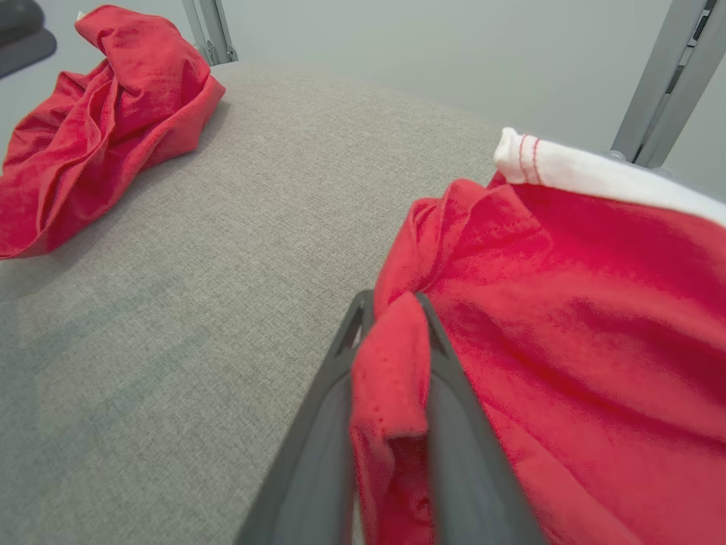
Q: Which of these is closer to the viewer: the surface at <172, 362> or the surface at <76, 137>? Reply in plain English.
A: It's the surface at <172, 362>.
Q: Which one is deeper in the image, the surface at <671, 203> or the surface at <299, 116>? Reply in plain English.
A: The surface at <299, 116> is further away.
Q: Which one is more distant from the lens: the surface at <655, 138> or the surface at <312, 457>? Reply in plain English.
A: the surface at <655, 138>
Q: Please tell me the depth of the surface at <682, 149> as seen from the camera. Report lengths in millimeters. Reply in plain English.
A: Roughly 485 millimetres.
